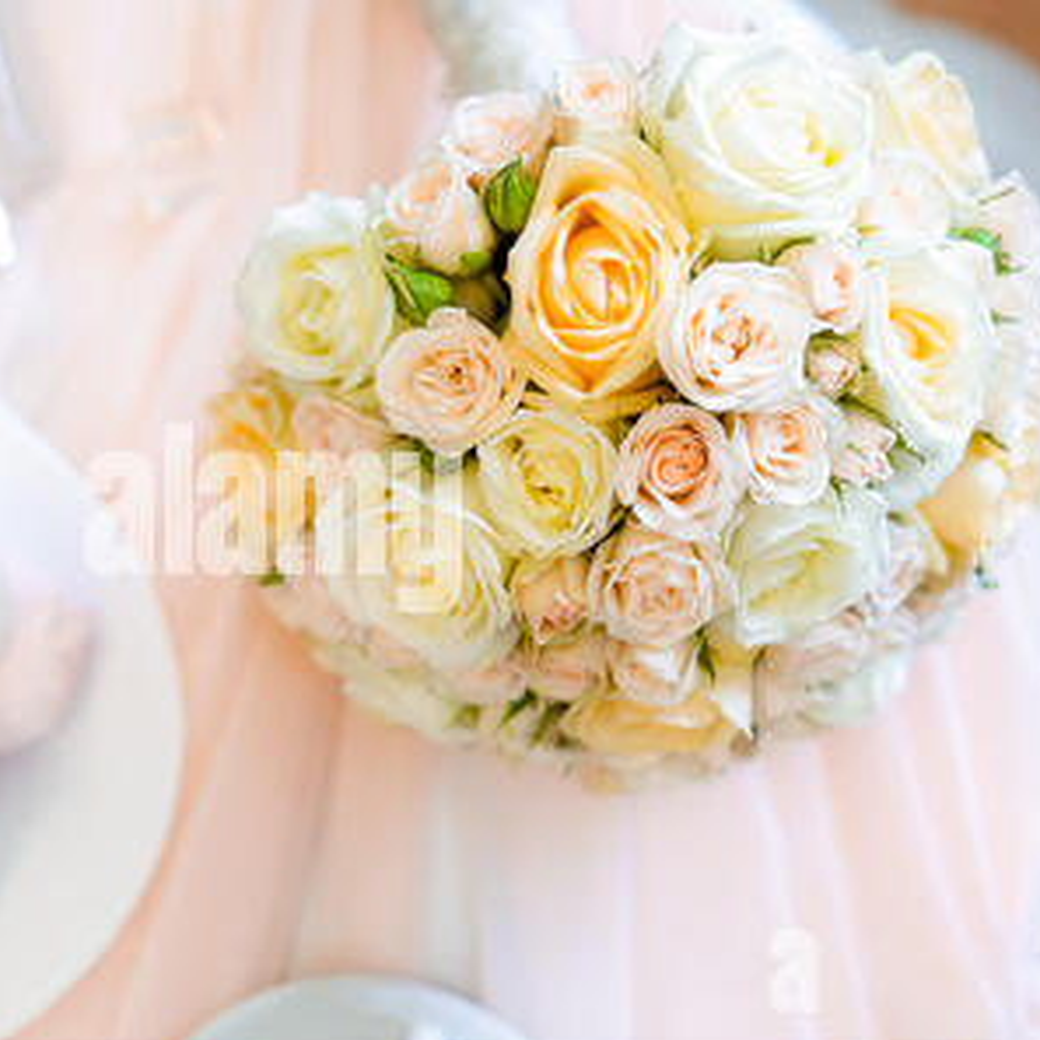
For my lab report, what is the width of the yellow rose near (597, 271)? Answer in inches. Answer in a sentence. In reality, the yellow rose near (597, 271) is 1.7 inches wide.
wondering how long the white rose near (926, 362) is
Answer in inches. Answer in a sentence. The longest side of the white rose near (926, 362) is approximately 2.4 inches.
Guess how far the white rose near (926, 362) is from the lens. Answer in inches. Answer in a sentence. The distance between the lens and the white rose near (926, 362) is 20.3 inches.
How long would the yellow rose near (597, 271) be if I held it up to a ruler? Answer in inches. Answer in a sentence. The longest measurement of the yellow rose near (597, 271) is around 2.6 inches.
What's the 3D distance the bridal bouquet near (646, 407) to the yellow rose near (597, 271)? Answer in inches. Answer in a sentence. The segment joining the bridal bouquet near (646, 407) and the yellow rose near (597, 271) has a length of 1.5 inches.
Give me the depth of the yellow rose near (597, 271). Answer in inches. Answer in a sentence. From the look of it, the yellow rose near (597, 271) is 19.8 inches from the camera.
